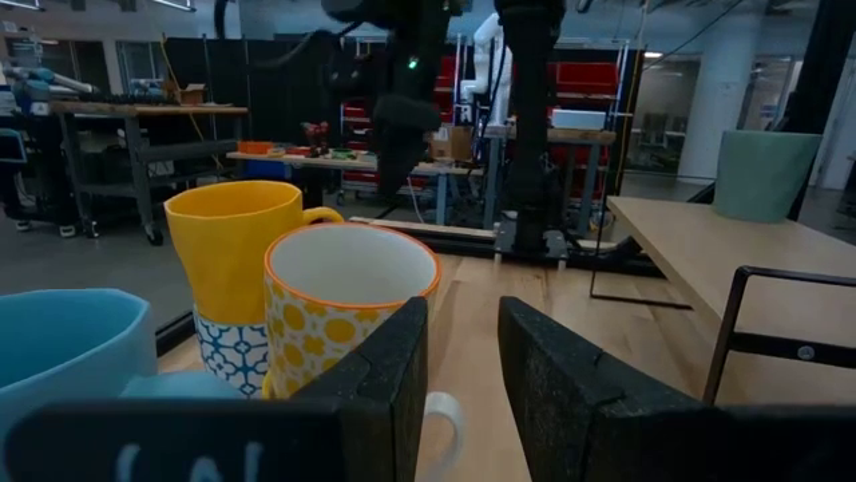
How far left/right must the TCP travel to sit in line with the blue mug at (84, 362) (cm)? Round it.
left by 10 cm
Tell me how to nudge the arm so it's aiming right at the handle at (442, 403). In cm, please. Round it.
left by 0 cm, down by 11 cm
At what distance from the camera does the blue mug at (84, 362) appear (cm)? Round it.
roughly 11 cm
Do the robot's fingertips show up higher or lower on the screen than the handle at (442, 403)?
higher
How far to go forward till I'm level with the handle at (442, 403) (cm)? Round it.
roughly 10 cm
